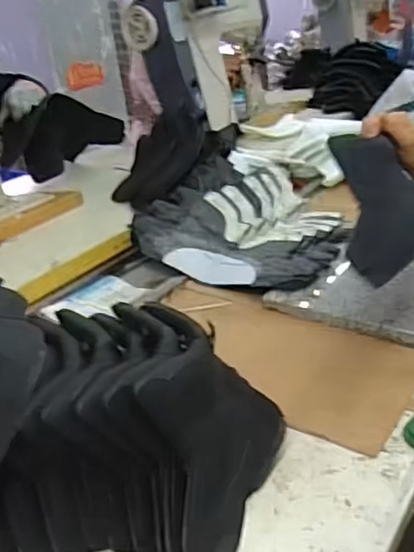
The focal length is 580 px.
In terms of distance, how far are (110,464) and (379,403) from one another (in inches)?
13.90

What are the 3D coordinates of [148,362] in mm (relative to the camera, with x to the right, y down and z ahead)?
(-59, 90, 604)

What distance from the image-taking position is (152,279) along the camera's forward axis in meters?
1.149

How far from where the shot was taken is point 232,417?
0.619 metres

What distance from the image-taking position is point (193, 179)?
1255mm

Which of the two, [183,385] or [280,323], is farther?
[280,323]

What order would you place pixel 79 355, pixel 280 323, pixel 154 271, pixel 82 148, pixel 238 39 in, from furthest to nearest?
pixel 238 39 > pixel 82 148 > pixel 154 271 > pixel 280 323 > pixel 79 355

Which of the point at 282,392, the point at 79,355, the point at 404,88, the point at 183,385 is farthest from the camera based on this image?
the point at 404,88

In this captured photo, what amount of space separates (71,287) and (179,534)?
614 mm

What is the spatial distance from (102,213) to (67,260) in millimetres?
191

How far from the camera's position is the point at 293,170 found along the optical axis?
5.200 ft

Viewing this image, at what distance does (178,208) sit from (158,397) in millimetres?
681

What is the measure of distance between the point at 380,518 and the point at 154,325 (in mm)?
319

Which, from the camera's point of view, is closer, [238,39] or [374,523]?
[374,523]

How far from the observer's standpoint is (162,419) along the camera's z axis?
55.8 cm

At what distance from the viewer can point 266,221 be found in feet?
3.803

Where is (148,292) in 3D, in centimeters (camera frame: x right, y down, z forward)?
(-10.4, 3.2, 107.8)

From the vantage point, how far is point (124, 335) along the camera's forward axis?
661mm

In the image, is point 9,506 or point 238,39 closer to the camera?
point 9,506

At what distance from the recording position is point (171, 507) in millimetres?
567

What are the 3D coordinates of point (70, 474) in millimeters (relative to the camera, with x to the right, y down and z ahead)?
(-141, 207, 606)

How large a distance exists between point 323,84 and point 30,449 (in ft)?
5.908

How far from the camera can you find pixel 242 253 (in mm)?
1108
